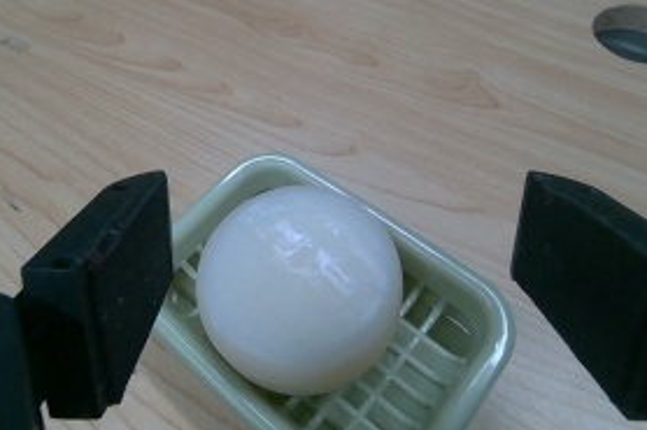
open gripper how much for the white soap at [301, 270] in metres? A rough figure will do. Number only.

0.06

